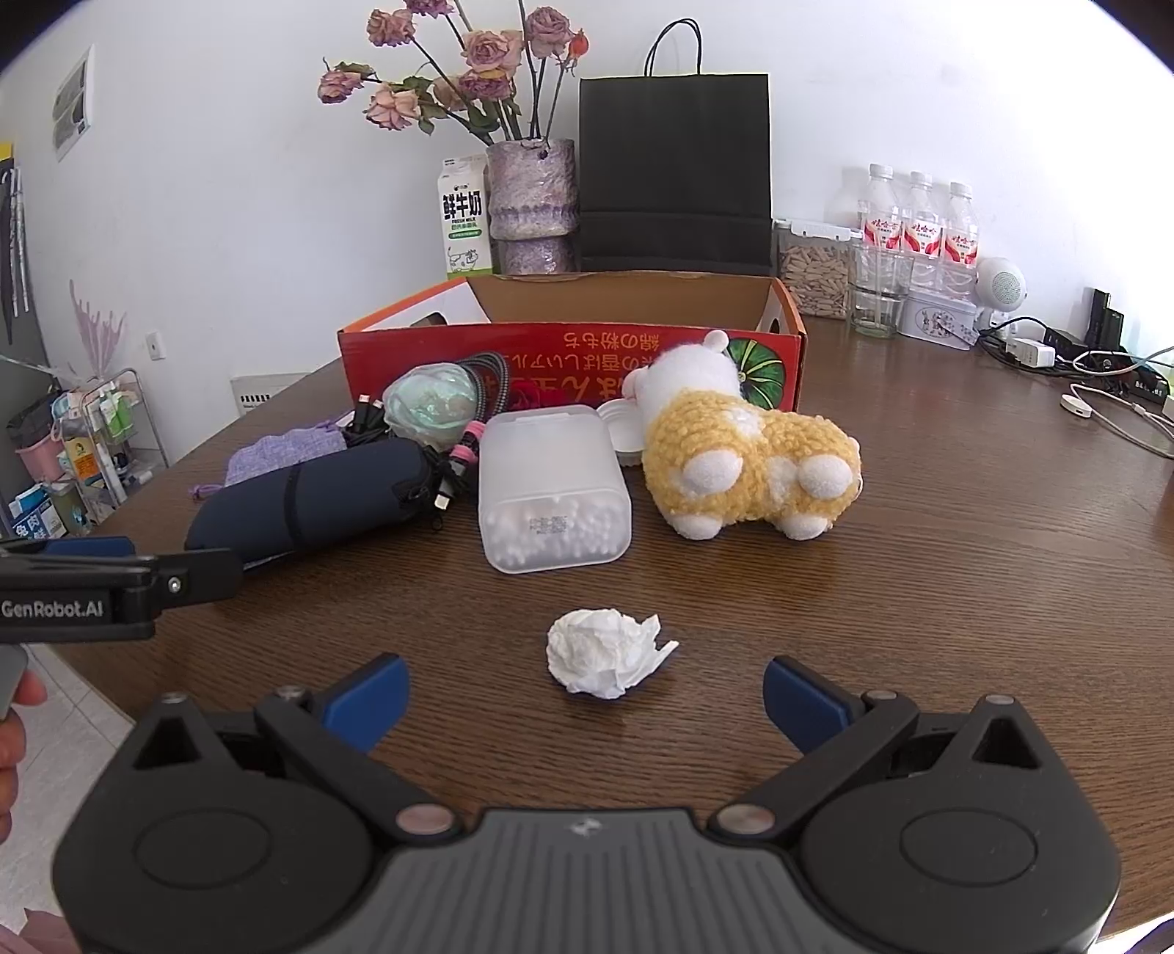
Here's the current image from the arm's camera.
If this photo were cut into a left photo and a right photo, which one, left or right, would the purple knit pouch mostly be missing from?
right
To grab the tissue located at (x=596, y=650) from the side while staying clear of the purple knit pouch, approach from its right or left side, camera's view?
right
If paint floods the photo upward from the bottom, does the tissue stay clear of it longer than the purple knit pouch?
no
Would `dist(the purple knit pouch) > dist(the yellow-white plush toy)` evaluate to true, with dist measured from the camera?
yes
If the photo were flipped upside down, which of the purple knit pouch or the tissue would end up nearer the top edge?
the tissue
